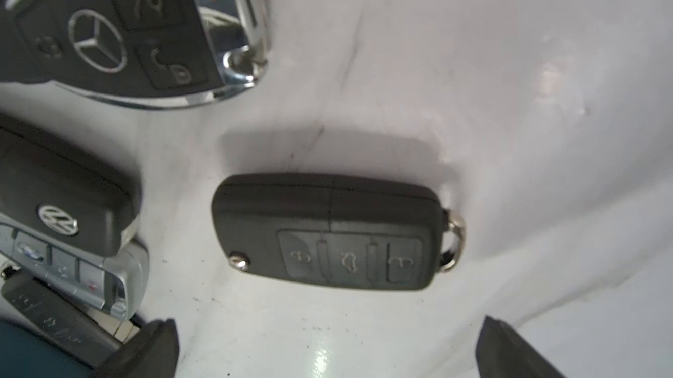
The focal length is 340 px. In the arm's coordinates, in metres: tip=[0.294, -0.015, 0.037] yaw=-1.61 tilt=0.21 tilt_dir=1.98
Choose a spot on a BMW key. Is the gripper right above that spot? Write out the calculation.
BMW key: pixel (65, 264)
Going straight down, the gripper lands at: (346, 262)
Offset right in the picture ≈ -0.104 m
Offset up in the picture ≈ -0.009 m
Picture right, in the arm's axes = (cos(yaw), sin(yaw)) = (cos(-1.61), sin(-1.61)) = (-0.039, -0.999)
Picture up, in the arm's axes = (-sin(yaw), cos(yaw)) = (0.999, -0.039)
Move = offset right × picture right + offset up × picture up = -0.104 × (-0.039, -0.999) + (-0.009) × (0.999, -0.039) = (-0.005, 0.104) m
Target = tip + move = (0.294, -0.015) + (-0.005, 0.104) = (0.289, 0.089) m
Distance to move = √((-0.005)² + 0.104²) = 0.104 m
Lined up (within 0.02 m)? 0.104 ≥ 0.02, so no
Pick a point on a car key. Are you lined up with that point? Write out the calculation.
Car key: pixel (330, 231)
Going straight down, the gripper lands at: (346, 262)
Offset right in the picture ≈ -0.001 m
Offset up in the picture ≈ 0.030 m
Picture right, in the arm's axes = (cos(yaw), sin(yaw)) = (cos(-1.61), sin(-1.61)) = (-0.039, -0.999)
Picture up, in the arm's axes = (-sin(yaw), cos(yaw)) = (0.999, -0.039)
Move = offset right × picture right + offset up × picture up = -0.001 × (-0.039, -0.999) + 0.030 × (0.999, -0.039) = (0.030, 0.000) m
Target = tip + move = (0.294, -0.015) + (0.030, 0.000) = (0.324, -0.015) m
Distance to move = √(0.030² + 0.000²) = 0.030 m
Lined up (within 0.02 m)? 0.030 ≥ 0.02, so no
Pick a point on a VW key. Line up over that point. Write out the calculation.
VW key: pixel (32, 185)
Going straight down, the gripper lands at: (346, 262)
Offset right in the picture ≈ -0.089 m
Offset up in the picture ≈ 0.032 m
Picture right, in the arm's axes = (cos(yaw), sin(yaw)) = (cos(-1.61), sin(-1.61)) = (-0.039, -0.999)
Picture up, in the arm's axes = (-sin(yaw), cos(yaw)) = (0.999, -0.039)
Move = offset right × picture right + offset up × picture up = -0.089 × (-0.039, -0.999) + 0.032 × (0.999, -0.039) = (0.035, 0.088) m
Target = tip + move = (0.294, -0.015) + (0.035, 0.088) = (0.329, 0.073) m
Distance to move = √(0.035² + 0.088²) = 0.095 m
Lined up already (within 0.02 m)? 0.095 ≥ 0.02, so no
